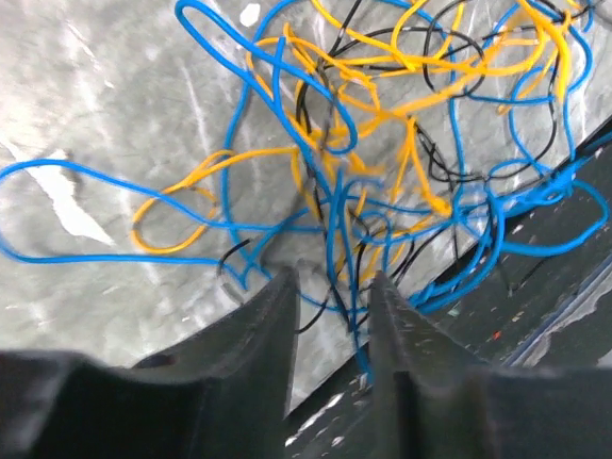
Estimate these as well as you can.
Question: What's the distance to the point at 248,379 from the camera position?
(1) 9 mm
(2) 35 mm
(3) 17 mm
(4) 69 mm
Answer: (4) 69 mm

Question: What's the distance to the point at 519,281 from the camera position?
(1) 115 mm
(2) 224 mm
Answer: (2) 224 mm

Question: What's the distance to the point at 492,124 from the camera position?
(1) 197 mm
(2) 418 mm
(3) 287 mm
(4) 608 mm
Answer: (1) 197 mm

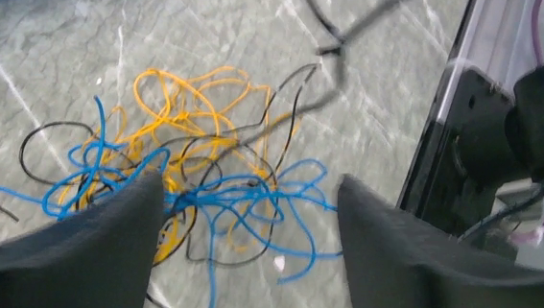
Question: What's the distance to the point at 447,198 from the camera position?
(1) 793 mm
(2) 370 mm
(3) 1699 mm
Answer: (2) 370 mm

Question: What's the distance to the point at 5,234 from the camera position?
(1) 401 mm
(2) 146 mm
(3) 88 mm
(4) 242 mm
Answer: (4) 242 mm

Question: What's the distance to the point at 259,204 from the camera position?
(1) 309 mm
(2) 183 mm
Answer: (1) 309 mm

